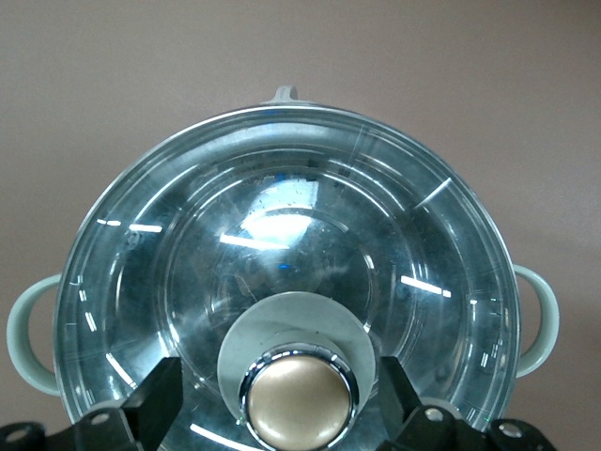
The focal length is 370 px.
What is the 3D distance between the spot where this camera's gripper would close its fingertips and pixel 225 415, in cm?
10.3

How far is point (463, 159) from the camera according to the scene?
1.057 ft

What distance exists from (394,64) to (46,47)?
293 mm

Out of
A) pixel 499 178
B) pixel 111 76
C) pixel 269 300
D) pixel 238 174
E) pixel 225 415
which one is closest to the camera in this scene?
pixel 269 300

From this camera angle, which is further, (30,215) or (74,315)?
(30,215)

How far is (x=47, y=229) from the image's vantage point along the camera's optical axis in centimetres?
31.3

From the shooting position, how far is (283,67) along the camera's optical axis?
1.016ft

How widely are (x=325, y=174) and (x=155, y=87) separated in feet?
0.62

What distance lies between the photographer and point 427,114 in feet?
1.04

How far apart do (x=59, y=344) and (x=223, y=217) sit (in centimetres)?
10.9

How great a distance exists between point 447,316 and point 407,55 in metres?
0.23

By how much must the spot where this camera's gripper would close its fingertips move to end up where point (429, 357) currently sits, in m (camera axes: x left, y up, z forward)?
(-0.087, -0.015, 0.056)

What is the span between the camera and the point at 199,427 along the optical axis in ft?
0.76

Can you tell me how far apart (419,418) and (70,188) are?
12.79 inches

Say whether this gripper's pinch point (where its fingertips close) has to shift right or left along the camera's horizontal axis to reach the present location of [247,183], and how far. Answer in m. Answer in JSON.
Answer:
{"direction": "left", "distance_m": 0.023}

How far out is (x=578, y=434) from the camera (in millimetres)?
349

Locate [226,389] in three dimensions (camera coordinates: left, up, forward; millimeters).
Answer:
(34, -70, 158)

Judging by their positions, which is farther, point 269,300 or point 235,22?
point 235,22

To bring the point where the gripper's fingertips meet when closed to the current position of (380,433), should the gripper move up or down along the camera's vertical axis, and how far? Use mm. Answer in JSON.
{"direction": "down", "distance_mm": 53}

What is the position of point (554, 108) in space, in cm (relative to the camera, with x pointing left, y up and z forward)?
(-22.4, 10.8, 32.2)

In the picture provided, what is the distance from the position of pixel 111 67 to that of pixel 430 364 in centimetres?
33.5

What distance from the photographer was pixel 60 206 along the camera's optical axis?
31.2 cm

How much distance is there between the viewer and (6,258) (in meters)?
0.31

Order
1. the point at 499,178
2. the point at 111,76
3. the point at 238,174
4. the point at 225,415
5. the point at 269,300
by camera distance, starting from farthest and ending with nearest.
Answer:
the point at 499,178 → the point at 111,76 → the point at 225,415 → the point at 238,174 → the point at 269,300

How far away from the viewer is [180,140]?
18.3 cm

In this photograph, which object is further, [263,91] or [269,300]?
[263,91]

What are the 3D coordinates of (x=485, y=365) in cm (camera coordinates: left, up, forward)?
(-10.2, -7.6, 20.1)
